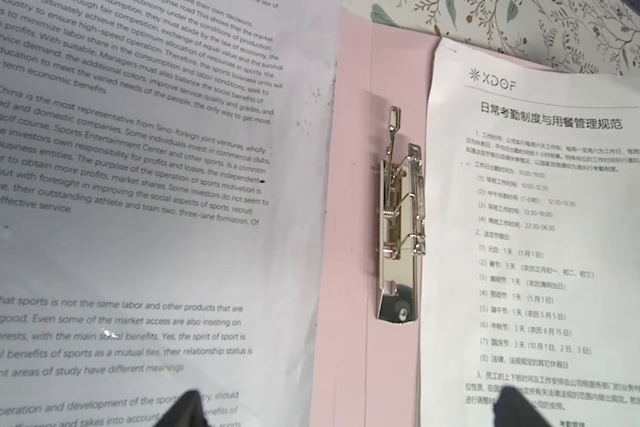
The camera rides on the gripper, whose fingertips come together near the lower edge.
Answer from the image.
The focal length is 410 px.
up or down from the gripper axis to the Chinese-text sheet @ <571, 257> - Down.
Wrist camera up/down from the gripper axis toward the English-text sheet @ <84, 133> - Up.
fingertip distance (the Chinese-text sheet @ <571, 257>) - 28.0 cm.
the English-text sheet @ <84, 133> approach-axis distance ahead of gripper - 12.0 cm.
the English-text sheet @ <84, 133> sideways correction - Left: 12.2 cm.
